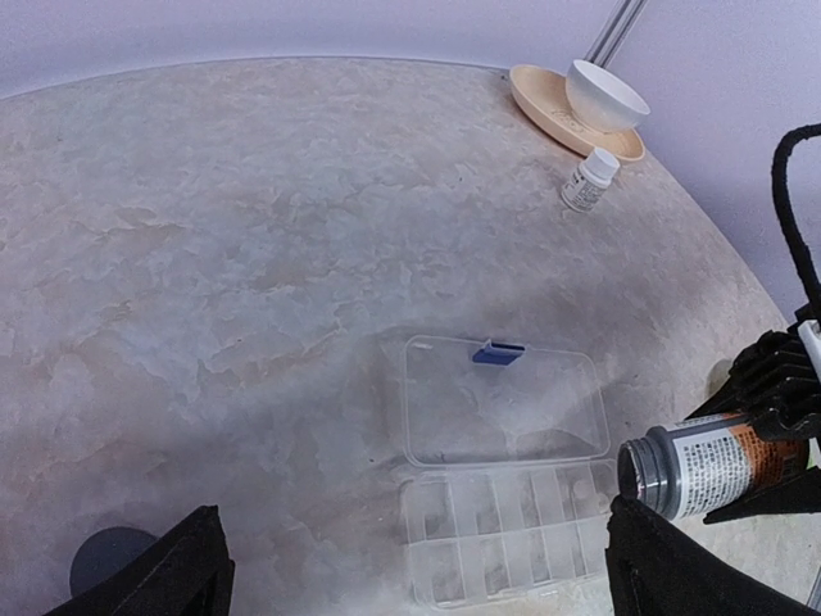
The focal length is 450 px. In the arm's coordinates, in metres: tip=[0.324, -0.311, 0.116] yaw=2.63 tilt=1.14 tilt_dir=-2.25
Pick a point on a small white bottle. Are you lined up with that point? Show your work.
Small white bottle: at (592, 179)
Spot straight below the gripper: (334, 567)
Offset right in the picture ≈ 0.195 m
Offset up in the picture ≈ 0.299 m
Picture right, in the arm's axes = (cos(yaw), sin(yaw)) = (cos(2.63), sin(2.63)) = (-0.872, 0.490)
Picture up, in the arm's axes = (-sin(yaw), cos(yaw)) = (-0.490, -0.872)
Move = offset right × picture right + offset up × picture up = 0.195 × (-0.872, 0.490) + 0.299 × (-0.490, -0.872) = (-0.317, -0.165) m
New position = tip + move = (0.324, -0.311) + (-0.317, -0.165) = (0.007, -0.476) m
Distance to move = √((-0.317)² + (-0.165)²) = 0.357 m
Lined up (within 0.02 m)? 0.357 ≥ 0.02, so no
